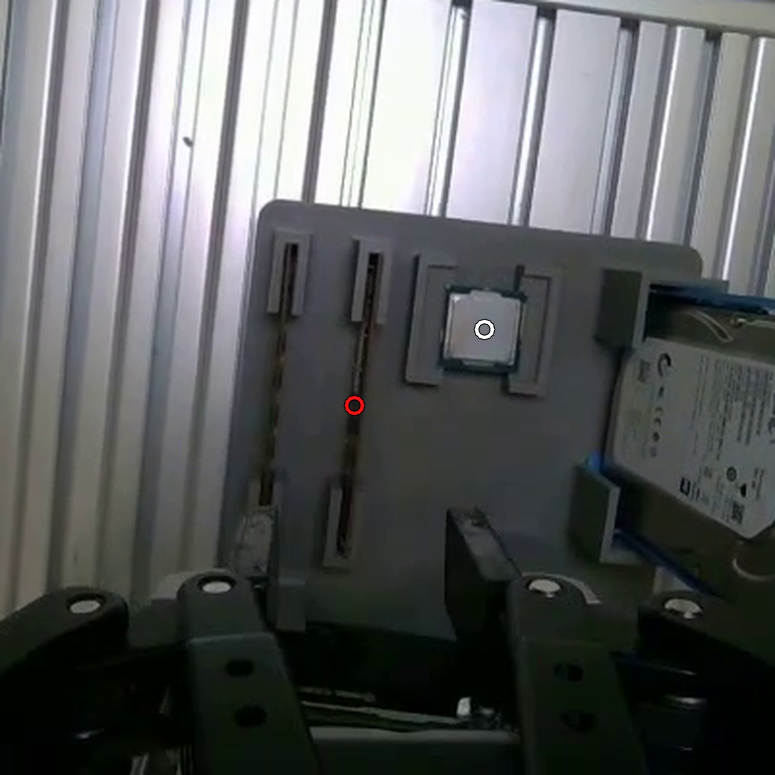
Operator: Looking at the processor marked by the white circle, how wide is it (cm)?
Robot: 3.3
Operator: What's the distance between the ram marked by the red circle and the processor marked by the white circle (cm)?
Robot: 6.7
